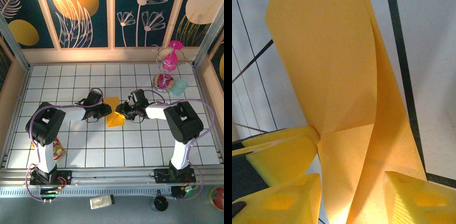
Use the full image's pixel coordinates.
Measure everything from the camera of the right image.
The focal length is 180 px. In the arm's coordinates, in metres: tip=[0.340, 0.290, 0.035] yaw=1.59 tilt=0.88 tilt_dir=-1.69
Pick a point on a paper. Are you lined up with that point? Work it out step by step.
Paper: at (333, 79)
Where the gripper would land if it went straight down: (379, 165)
Offset right in the picture: about -0.036 m
Offset up in the picture: about 0.045 m
Picture right, in the arm's axes = (cos(yaw), sin(yaw)) = (cos(1.59), sin(1.59)) = (-0.019, 1.000)
Picture up, in the arm's axes = (-sin(yaw), cos(yaw)) = (-1.000, -0.019)
Move = offset right * picture right + offset up * picture up = -0.036 * (-0.019, 1.000) + 0.045 * (-1.000, -0.019) = (-0.044, -0.037) m
New position = tip + move = (0.340, 0.290) + (-0.044, -0.037) = (0.296, 0.253) m
Length of the move = sqrt((-0.044)^2 + (-0.037)^2) = 0.057 m
Lined up (within 0.02 m)? 0.057 >= 0.02, so no
